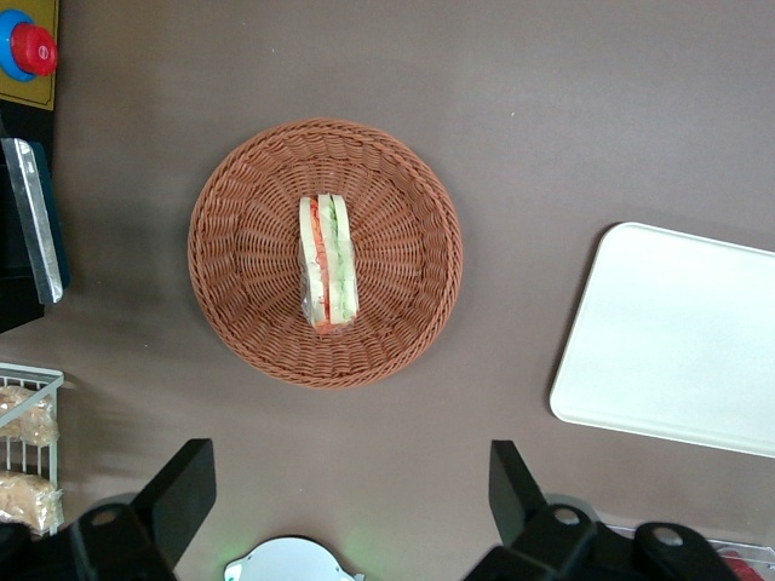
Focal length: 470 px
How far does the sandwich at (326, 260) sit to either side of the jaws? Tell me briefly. Something like 5.0 cm to the left.
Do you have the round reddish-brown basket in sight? yes
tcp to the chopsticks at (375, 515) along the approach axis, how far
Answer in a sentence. I can't find the chopsticks in this picture.
